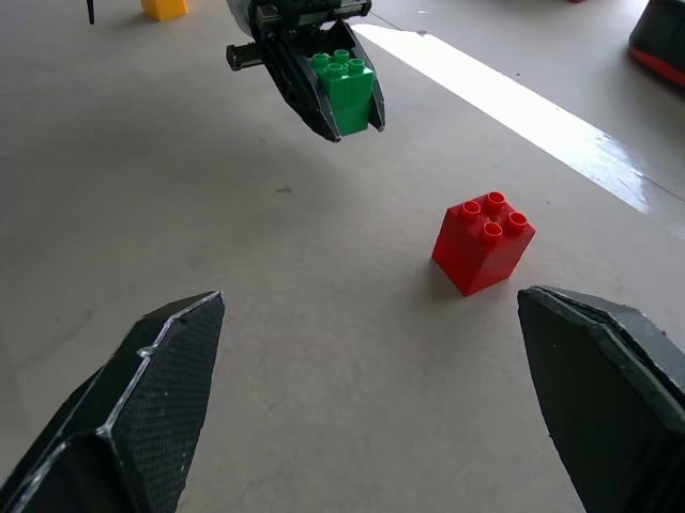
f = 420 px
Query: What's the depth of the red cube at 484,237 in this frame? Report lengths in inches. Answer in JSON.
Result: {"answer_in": 7.5}
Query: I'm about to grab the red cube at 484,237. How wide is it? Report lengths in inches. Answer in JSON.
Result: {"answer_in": 1.9}
